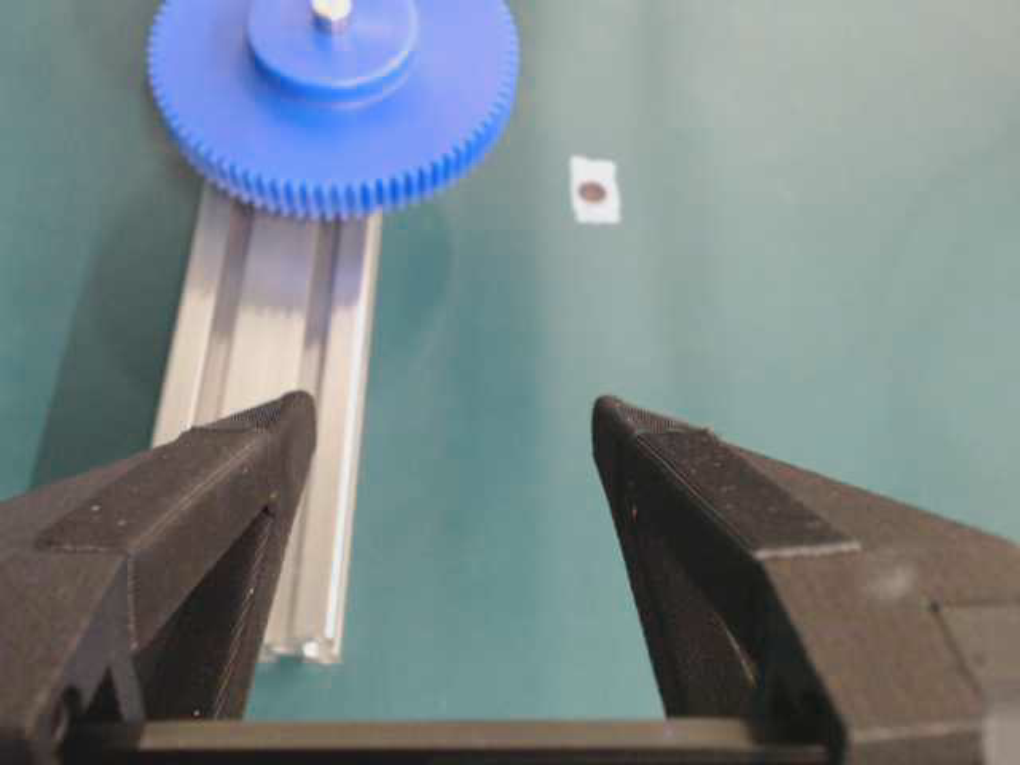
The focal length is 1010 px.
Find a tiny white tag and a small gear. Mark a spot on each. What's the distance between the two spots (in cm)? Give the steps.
Tiny white tag: at (593, 176), depth ≈ 40.6 cm
Small gear: at (324, 110), depth ≈ 32.7 cm
Gap across the image ≈ 9.5 cm
Depth gap = 40.6 - 32.7 = 7.9 cm
Straight-line distance = √(gap across the image² + depth gap²) = √(9.5² + 7.9²) = 12.4 cm
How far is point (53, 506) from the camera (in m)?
0.108
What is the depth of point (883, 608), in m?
0.089
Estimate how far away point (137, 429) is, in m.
0.338
